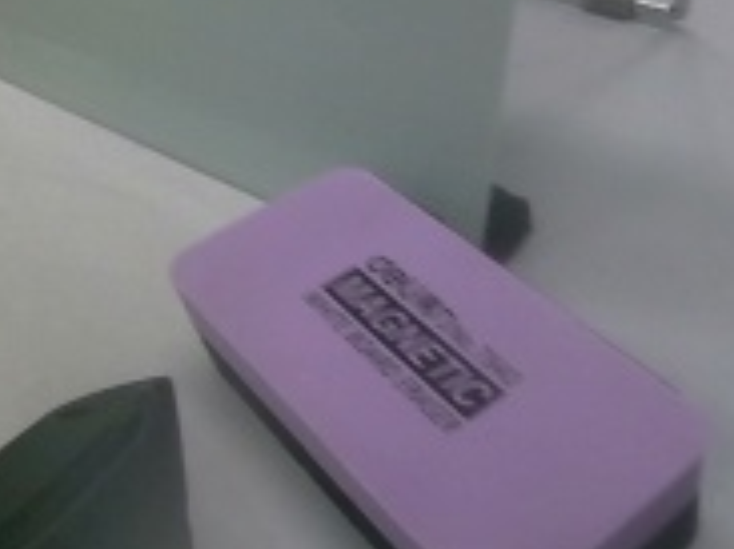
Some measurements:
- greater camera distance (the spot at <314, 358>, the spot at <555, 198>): the spot at <555, 198>
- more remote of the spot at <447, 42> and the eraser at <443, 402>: the spot at <447, 42>
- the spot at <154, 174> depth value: 268 millimeters
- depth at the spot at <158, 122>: 272 millimeters
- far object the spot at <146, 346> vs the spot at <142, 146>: the spot at <142, 146>
